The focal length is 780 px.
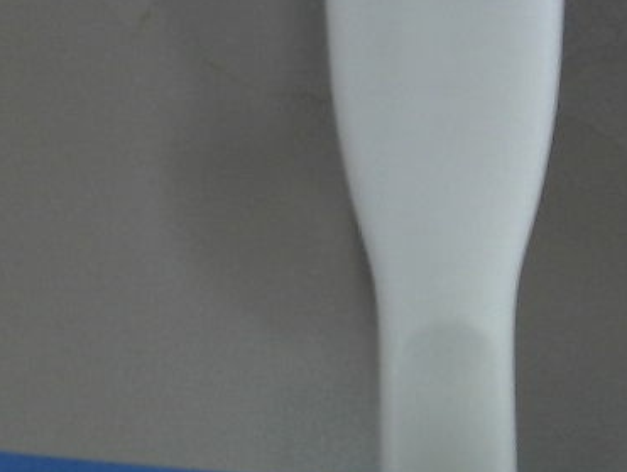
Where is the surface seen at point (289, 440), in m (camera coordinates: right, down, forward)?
(-0.006, 0.056, 0.219)

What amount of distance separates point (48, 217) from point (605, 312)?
14.5 cm

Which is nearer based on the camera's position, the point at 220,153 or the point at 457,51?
the point at 457,51

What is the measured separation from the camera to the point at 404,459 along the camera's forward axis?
15.5cm

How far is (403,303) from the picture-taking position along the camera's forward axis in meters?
0.16

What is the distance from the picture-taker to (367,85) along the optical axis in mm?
151

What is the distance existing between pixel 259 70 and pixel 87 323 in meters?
0.09

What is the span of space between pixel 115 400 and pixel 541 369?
11.6 centimetres

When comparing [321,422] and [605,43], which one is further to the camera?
[321,422]

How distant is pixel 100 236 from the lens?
8.23 inches

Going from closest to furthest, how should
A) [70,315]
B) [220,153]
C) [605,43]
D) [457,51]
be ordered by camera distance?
[457,51]
[605,43]
[220,153]
[70,315]

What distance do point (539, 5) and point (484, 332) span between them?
0.216ft

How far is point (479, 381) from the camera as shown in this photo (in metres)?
0.16

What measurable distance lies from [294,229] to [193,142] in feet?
0.11

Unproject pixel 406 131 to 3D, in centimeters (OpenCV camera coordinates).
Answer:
(1.8, -2.0, 14.9)

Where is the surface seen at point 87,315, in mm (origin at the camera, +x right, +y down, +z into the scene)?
(-60, 21, 217)

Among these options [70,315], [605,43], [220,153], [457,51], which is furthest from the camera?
[70,315]

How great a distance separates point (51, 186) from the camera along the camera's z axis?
0.679ft

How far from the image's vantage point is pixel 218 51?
18.8 centimetres

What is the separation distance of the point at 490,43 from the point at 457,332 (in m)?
0.06

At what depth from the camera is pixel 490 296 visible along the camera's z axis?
15.7cm

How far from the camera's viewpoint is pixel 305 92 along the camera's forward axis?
188 mm

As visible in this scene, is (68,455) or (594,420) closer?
(594,420)
